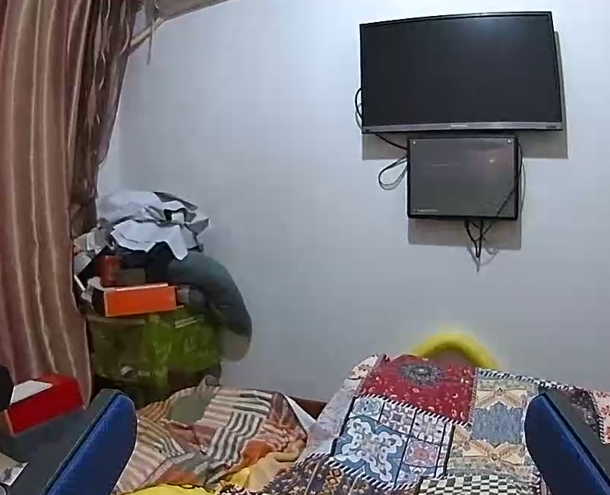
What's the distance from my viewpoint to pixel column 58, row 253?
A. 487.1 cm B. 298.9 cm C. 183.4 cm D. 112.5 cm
C. 183.4 cm
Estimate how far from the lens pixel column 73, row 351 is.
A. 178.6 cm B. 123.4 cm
A. 178.6 cm
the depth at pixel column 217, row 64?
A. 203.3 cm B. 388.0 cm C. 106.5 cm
A. 203.3 cm
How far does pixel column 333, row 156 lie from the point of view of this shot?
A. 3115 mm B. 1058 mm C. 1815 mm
C. 1815 mm
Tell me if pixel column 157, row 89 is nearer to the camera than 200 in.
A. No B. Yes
B. Yes
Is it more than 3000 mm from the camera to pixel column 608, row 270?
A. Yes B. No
B. No
